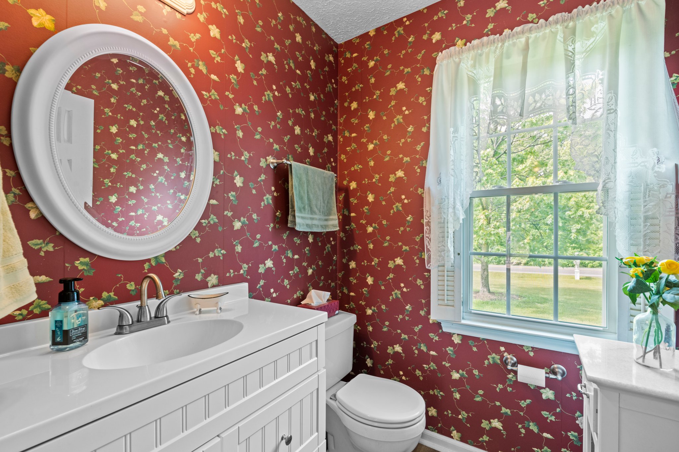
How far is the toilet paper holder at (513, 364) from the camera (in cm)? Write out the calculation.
Endpoints: (501, 359), (567, 373)
Actual span ~ 30.2 cm
Apparent span = sqrt((567 - 501)**2 + (373 - 359)**2) = 67 px
Focal length ~ 280 px
Depth = focal length * actual span / apparent span = 280 * 30.2 / 67 = 126.2 cm
